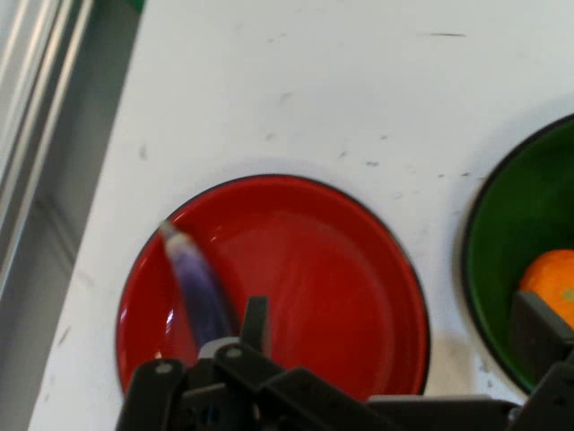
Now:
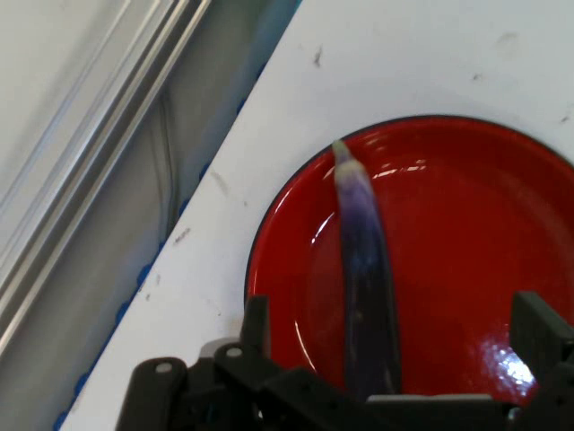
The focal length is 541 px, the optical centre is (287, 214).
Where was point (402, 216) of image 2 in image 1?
[237, 268]
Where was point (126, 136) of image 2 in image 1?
[9, 257]
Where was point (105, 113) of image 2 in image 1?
out of view
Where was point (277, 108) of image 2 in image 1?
[120, 202]
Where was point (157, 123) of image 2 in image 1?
[52, 231]
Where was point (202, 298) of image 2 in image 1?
[91, 386]
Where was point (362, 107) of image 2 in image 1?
[188, 184]
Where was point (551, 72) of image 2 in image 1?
[324, 118]
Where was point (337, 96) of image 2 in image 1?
[166, 180]
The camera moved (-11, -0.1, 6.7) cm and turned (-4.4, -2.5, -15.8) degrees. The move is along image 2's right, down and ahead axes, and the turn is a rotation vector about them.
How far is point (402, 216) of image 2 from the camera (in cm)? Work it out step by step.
Same point in image 1: (237, 268)
Lens distortion: small
Corrected for the turn = (237, 268) rotated by (4.4, 2.5, 15.8) degrees = (254, 214)
Shift in x = 254 − 402 = -148 px
Pixels from centre = 254 − 287 = -33 px
Depth = (focal length × move right − pixels from centre × move ahead) / shift = (541 × (-11) − (-33) × 6.7) / (-148) = (-5951 − (-221.1)) / (-148) = -5729.9 / (-148) = 38.7 cm
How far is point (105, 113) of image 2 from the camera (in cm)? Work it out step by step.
Same point in image 1: out of view, so can't triangulate
Estimated depth ≈ 49.6 cm
